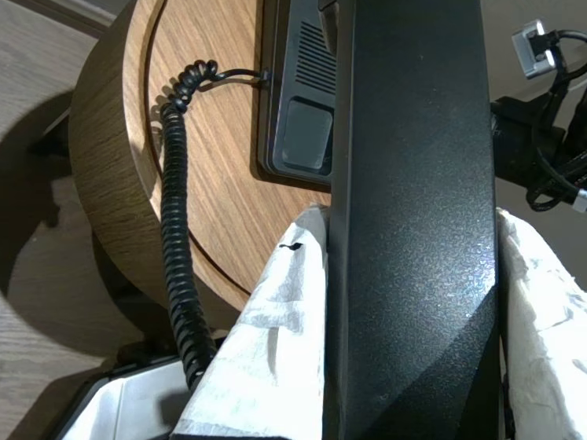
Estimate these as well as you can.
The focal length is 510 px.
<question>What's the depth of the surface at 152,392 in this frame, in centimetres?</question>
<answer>The surface at 152,392 sits about 71.3 cm away.</answer>
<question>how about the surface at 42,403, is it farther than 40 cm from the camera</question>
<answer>yes</answer>
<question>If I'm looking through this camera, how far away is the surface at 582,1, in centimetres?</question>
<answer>About 67.8 cm from the camera.</answer>
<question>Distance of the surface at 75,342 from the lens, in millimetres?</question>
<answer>It's roughly 918 mm from the lens.</answer>
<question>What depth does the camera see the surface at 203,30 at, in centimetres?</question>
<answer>44.4 cm or so.</answer>
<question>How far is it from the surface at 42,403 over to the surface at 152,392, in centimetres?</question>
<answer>I get 29.0 cm.</answer>
